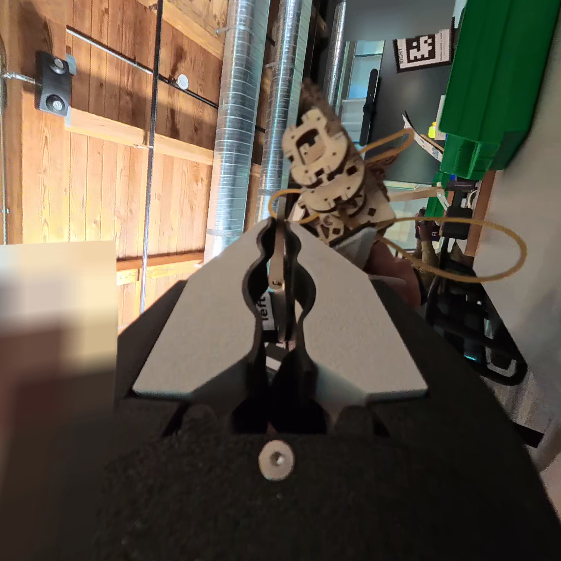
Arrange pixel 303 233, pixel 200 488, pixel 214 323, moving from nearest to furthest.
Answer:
pixel 200 488, pixel 214 323, pixel 303 233

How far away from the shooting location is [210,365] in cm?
7.1

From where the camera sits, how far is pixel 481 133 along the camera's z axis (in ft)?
1.224

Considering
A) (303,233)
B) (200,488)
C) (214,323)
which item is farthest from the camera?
(303,233)

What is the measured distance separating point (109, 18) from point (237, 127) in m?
1.325

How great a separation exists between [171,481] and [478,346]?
1417 millimetres

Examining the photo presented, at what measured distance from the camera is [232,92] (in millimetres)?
2919

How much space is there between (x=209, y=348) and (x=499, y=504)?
0.199 ft

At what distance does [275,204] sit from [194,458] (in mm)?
3891

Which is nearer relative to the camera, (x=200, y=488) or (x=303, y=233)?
(x=200, y=488)

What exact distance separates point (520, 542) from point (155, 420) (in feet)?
0.199

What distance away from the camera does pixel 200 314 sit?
0.084 m

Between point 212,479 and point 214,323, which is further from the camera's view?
point 214,323

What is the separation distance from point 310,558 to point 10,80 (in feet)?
8.107

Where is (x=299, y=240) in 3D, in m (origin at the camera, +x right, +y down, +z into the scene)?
(0.007, -0.016, 0.116)

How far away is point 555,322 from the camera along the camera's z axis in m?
0.171

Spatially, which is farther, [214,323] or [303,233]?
[303,233]

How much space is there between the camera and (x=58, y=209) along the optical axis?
1936 mm

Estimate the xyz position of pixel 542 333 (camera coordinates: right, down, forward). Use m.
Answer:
(0.161, 0.031, 0.187)

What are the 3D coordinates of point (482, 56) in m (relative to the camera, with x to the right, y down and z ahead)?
(0.262, -0.292, 0.362)

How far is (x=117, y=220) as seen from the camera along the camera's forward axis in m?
2.898

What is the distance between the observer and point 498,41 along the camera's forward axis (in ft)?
1.162

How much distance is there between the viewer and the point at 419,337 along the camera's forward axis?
0.254 ft
